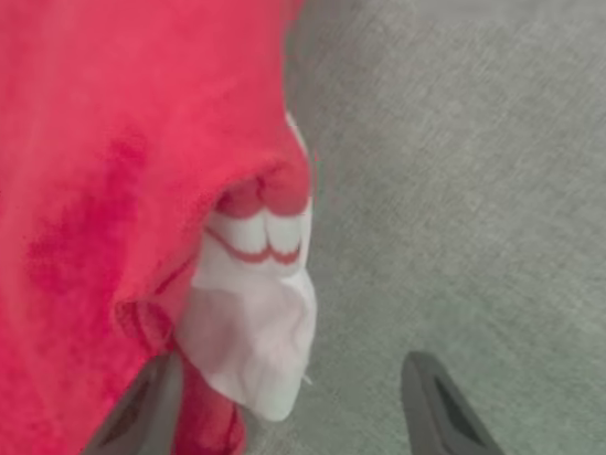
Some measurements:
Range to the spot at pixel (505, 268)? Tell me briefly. Around 147 millimetres.
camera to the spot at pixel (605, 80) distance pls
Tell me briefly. Looks like 153 millimetres.
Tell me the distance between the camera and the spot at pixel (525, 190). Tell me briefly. 151 millimetres, roughly.
